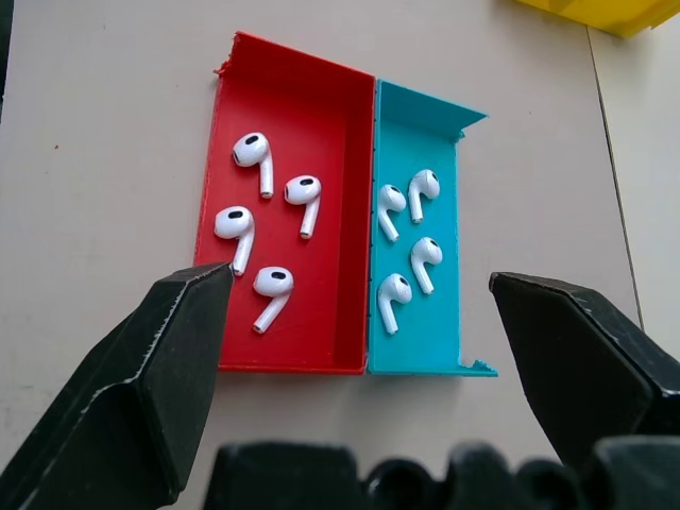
When you look at this picture and think about how far things are from the camera, which would you say is nearer, the red tray at pixel <287, 107> or the point at <524, 168>?
Answer: The red tray at pixel <287, 107>.
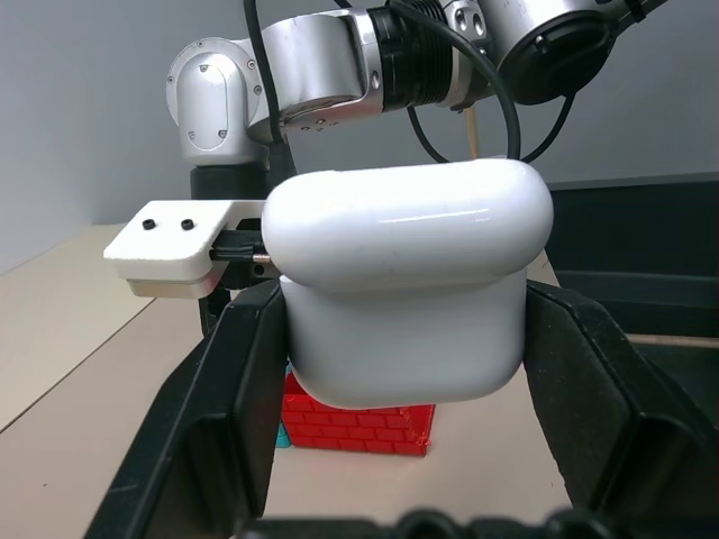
When you look at this picture and think about how far things are from the camera, which would you say is nearer, the point at <417, 475> or the white case at pixel <407, 280>?
Answer: The white case at pixel <407, 280>.
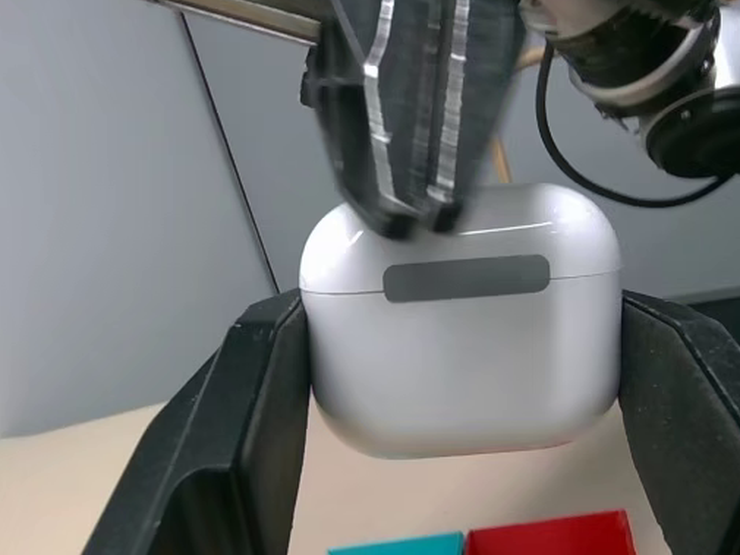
When you look at this picture and think about how far things are from the camera, which would you say is nearer, the white case at pixel <462, 318> or the point at <616, 40>?
Answer: The white case at pixel <462, 318>.
